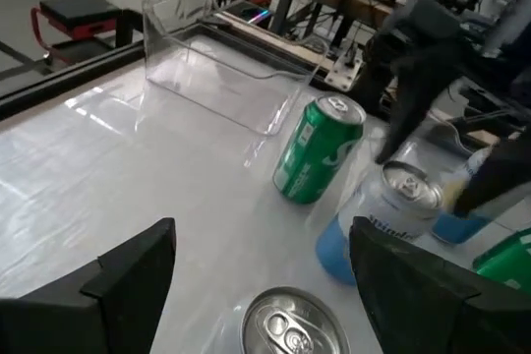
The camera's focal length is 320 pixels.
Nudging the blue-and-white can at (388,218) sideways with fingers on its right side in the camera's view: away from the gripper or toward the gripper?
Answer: Toward the gripper.
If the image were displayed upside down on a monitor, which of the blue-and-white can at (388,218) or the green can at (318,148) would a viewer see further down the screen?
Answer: The green can.
